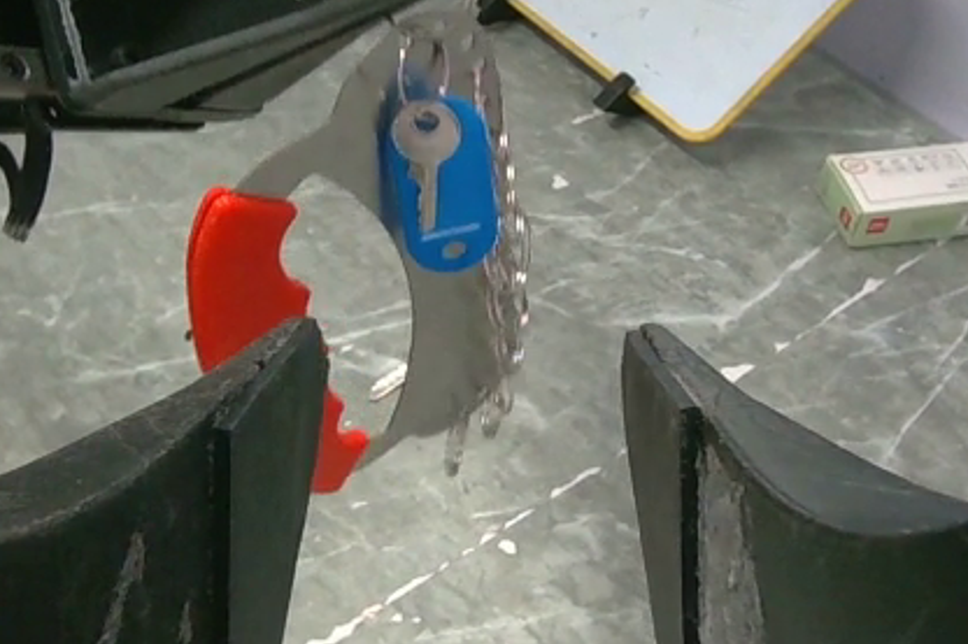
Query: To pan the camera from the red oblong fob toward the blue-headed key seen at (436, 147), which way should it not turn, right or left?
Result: left
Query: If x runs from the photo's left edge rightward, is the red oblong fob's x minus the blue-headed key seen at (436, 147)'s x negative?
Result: yes
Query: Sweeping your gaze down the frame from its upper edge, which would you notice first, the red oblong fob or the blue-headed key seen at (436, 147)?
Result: the blue-headed key
